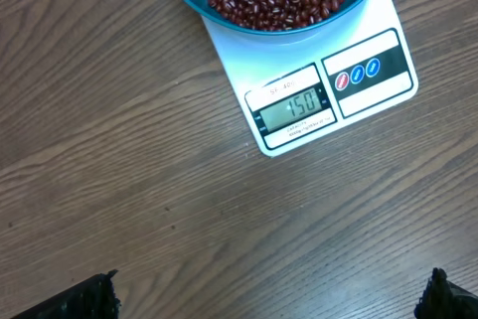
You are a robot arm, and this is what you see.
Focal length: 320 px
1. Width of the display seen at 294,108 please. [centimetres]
2.1cm
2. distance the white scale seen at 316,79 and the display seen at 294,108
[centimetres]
3.2cm
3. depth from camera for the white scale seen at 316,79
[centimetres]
28.2cm
